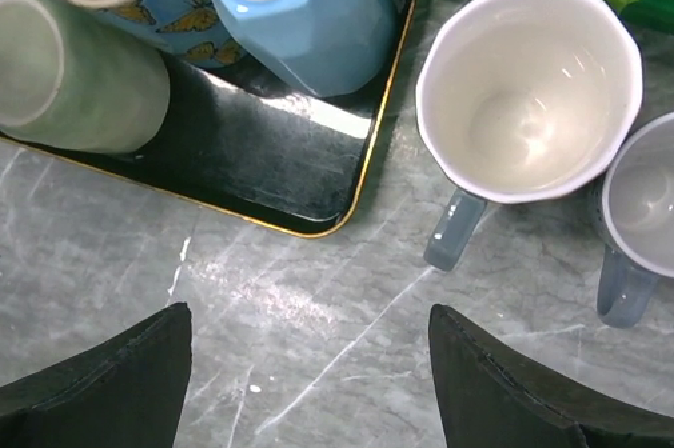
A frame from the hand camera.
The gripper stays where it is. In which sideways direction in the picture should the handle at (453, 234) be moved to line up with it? Left.
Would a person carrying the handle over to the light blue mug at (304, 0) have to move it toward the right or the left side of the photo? Left.
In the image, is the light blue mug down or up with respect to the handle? Up.
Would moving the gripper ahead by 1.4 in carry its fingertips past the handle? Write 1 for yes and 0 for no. 0
